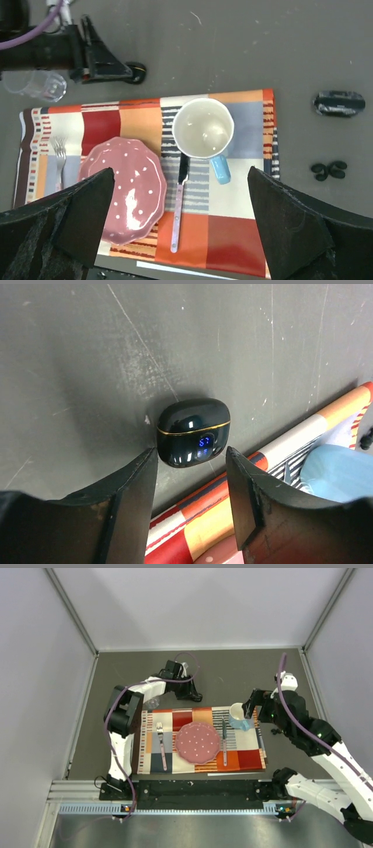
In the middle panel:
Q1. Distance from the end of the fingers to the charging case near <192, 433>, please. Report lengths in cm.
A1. The charging case near <192, 433> is 1.8 cm away.

